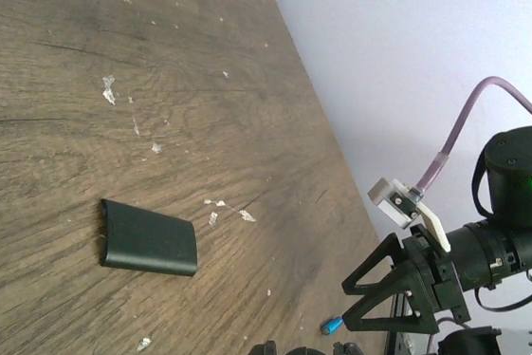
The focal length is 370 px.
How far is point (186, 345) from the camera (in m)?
0.230
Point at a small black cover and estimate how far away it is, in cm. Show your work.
Position in the image: (148, 249)
Edges: (100, 232), (195, 243)
Span in the image = √((195 − 100)² + (243 − 232)²) = 96 px
Actual span ≈ 5.9 cm
Depth = focal length × actual span / span in the image = 370 × 5.9 / 96 = 22.7 cm
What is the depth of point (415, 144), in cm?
71.8
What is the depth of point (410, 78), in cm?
67.9
